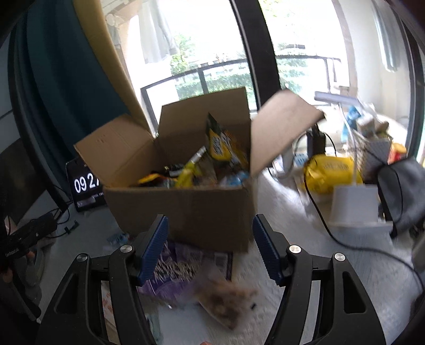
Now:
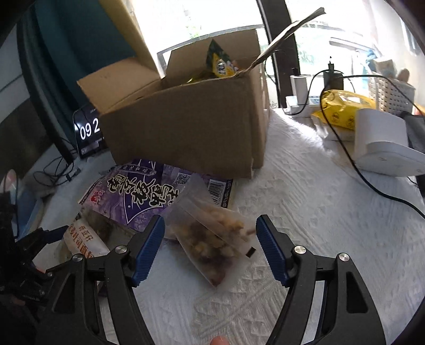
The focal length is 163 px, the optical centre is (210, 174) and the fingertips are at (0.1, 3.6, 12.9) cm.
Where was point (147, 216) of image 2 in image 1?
[171, 289]
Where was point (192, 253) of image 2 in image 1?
[213, 313]
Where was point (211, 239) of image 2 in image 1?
[227, 304]
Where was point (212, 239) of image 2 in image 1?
[228, 303]
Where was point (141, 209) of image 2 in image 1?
[164, 282]
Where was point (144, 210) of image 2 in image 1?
[167, 283]
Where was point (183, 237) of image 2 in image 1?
[205, 303]
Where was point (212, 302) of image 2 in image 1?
[231, 339]
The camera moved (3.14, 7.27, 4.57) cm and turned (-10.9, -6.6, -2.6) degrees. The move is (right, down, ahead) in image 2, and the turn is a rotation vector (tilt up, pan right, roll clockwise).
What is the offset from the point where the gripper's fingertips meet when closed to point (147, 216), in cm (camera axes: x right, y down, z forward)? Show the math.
In image 1: (171, 289)
Lens distortion: too large to triangulate
Depth ≈ 16.1 cm
Right of the camera ≈ -6.7 cm
Down from the camera ≈ 4.5 cm
Offset = (right, down, depth) - fingertips = (-6.7, 4.5, 16.1) - (0.1, 3.6, 12.9) = (-6.8, 0.9, 3.2) cm
Between the fingers? no
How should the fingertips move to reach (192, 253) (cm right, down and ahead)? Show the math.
In image 1: (213, 313)
Lens distortion: large, but it has little effect on this depth
Without the rotation = (213, 313) rotated by (10.9, 6.6, 2.6) degrees = (225, 267)
Disparity in x = 225 - 192 = 33 px
Pixels from centre = 225 - 210 = 15 px
Depth = (focal length * move right - pixels from centre * move ahead) / disparity = (163 * 3.14 - 15 * 4.57) / 33 = (511.82 - 68.55) / 33 = 443.27 / 33 = 13.4 cm
Right of the camera ≈ -1.6 cm
Down from the camera ≈ 7.2 cm
Offset = (right, down, depth) - fingertips = (-1.6, 7.2, 13.4) - (0.1, 3.6, 12.9) = (-1.7, 3.6, 0.5) cm
Between the fingers? no
